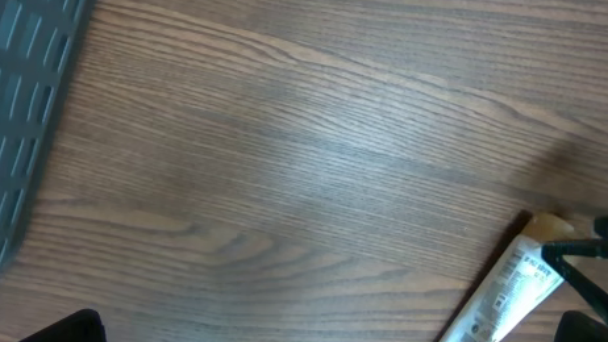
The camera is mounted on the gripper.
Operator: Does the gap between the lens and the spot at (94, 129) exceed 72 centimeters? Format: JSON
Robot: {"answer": false}
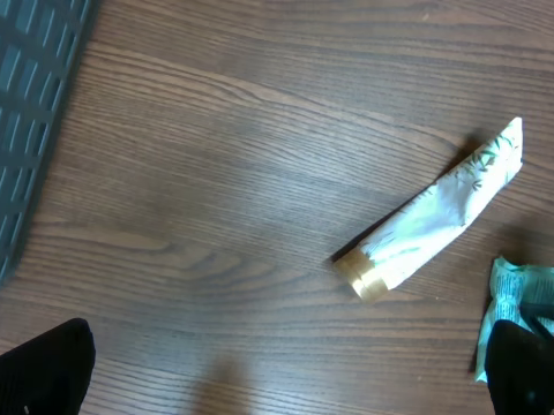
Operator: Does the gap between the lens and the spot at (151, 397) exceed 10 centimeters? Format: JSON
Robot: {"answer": true}
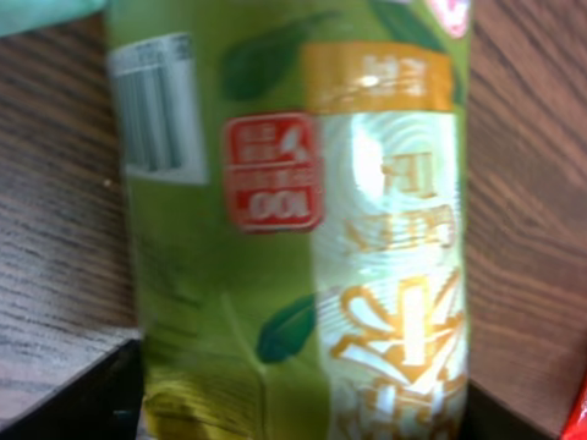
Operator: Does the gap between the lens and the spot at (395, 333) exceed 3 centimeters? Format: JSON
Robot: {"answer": true}
